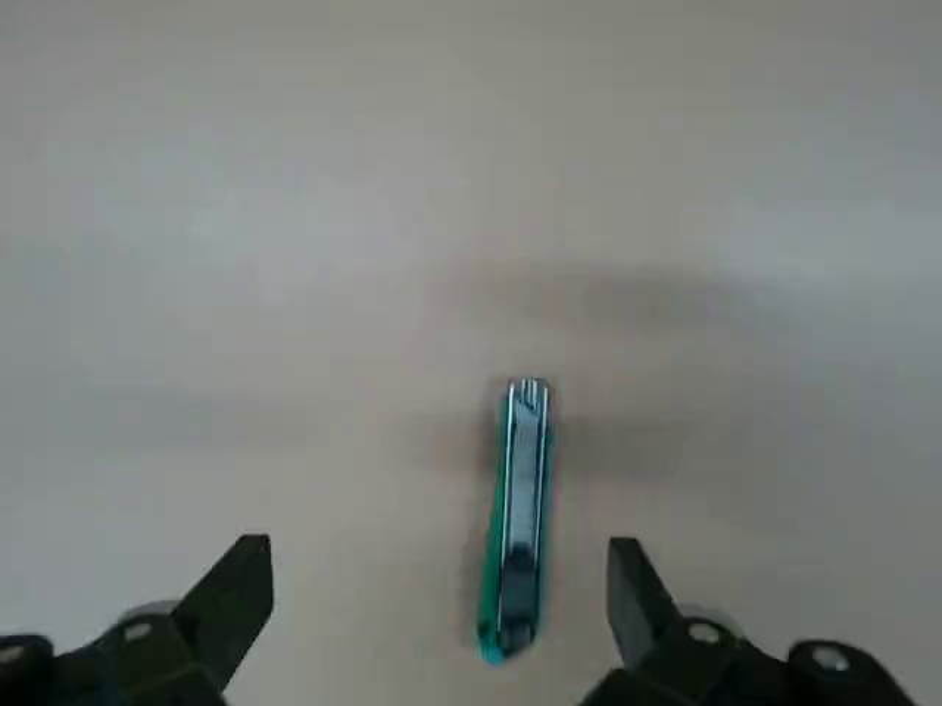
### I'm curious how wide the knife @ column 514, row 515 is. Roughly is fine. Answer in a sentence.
The physical width of the knife @ column 514, row 515 comes out to 33 mm.

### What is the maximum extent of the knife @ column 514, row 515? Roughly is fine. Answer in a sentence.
The maximum extent of the knife @ column 514, row 515 is roughly 171 mm.

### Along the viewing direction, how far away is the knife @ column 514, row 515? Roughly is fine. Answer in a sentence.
The camera's distance to the knife @ column 514, row 515 comes out to 324 mm.

